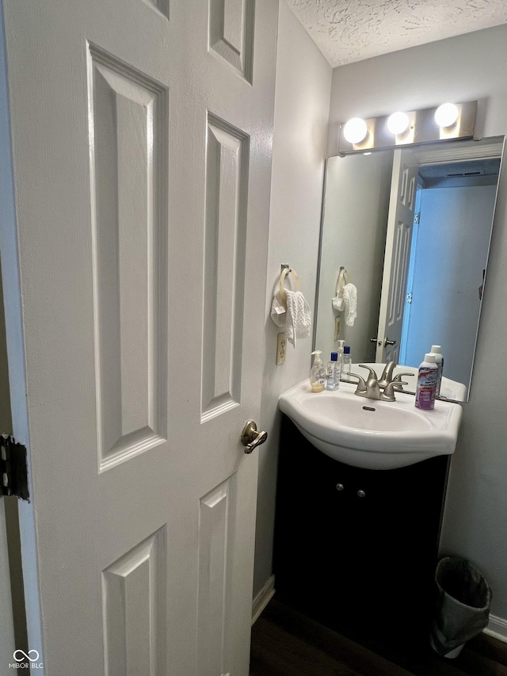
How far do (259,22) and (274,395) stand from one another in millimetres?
1166

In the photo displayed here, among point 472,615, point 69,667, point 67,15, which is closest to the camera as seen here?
point 67,15

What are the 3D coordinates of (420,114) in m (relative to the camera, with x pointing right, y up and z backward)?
(0.66, 0.88, -1.50)

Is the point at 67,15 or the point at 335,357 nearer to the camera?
the point at 67,15

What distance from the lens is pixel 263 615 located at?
5.33ft

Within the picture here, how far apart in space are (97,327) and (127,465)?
0.81ft

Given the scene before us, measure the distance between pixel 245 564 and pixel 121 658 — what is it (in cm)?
45

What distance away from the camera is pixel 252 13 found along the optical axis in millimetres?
804

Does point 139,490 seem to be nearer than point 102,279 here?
No

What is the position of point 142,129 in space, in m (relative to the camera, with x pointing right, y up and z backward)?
(-0.18, 0.33, -0.61)

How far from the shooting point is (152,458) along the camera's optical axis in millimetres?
702

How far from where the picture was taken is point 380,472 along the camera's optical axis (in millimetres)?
1380

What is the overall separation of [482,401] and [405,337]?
386 millimetres

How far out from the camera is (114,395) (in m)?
0.62

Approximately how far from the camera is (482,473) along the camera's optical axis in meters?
1.55

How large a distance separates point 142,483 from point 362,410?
1.10 meters

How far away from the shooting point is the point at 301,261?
1.62m

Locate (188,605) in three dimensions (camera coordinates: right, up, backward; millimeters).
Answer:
(-146, -597, -849)

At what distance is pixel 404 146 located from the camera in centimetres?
156

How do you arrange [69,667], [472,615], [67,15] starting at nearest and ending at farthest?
1. [67,15]
2. [69,667]
3. [472,615]

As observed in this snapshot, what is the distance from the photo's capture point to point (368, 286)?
172 cm

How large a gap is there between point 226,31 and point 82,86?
0.39 meters
